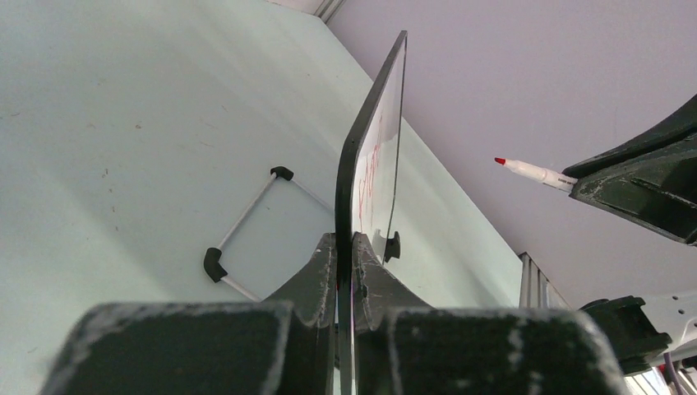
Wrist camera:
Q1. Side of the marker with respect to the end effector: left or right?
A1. right

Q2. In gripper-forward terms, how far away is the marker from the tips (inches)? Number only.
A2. 3.0

